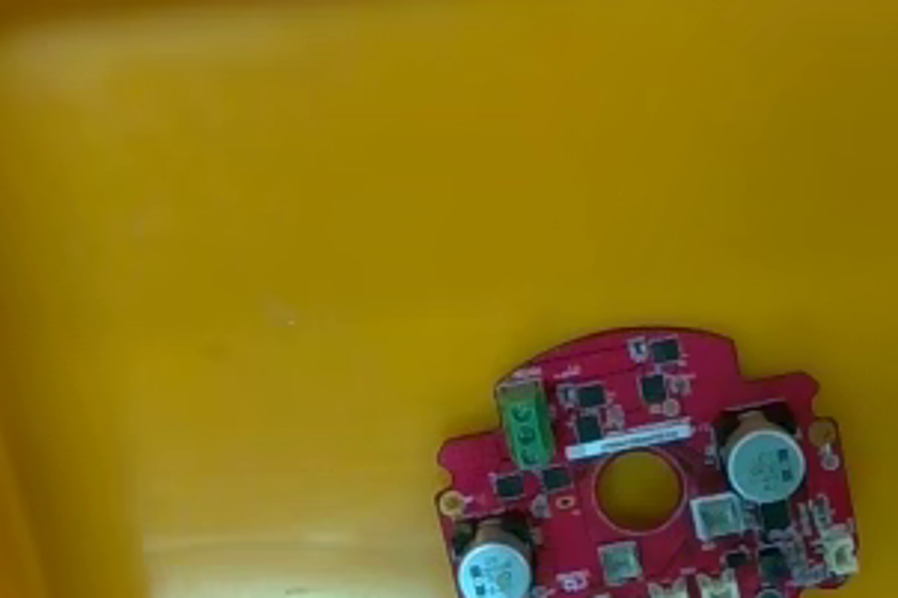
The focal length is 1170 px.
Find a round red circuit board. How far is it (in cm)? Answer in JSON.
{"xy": [637, 513], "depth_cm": 26.8}
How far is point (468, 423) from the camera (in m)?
0.268
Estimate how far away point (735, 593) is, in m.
0.266
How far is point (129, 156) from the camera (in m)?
0.252
